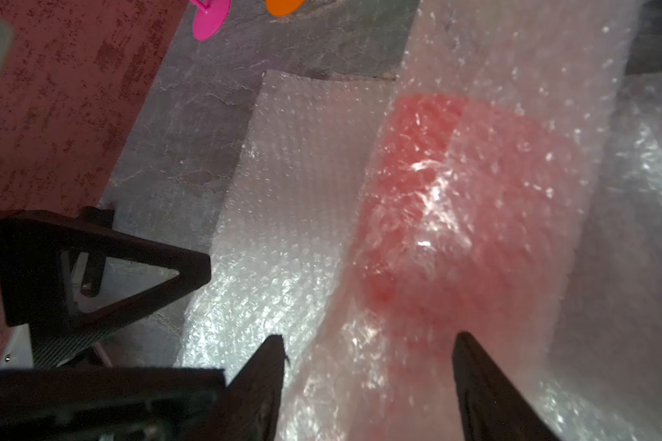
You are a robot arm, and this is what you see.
**How big is the sideways gap from the hand to the bubble wrap at (285, 222), and which way in cm? No need to be exact.**
left 6 cm

**By how much should the gripper move forward to bring its tips level with the bubble wrap at (285, 222) in cm? No need to be exact.**
13 cm

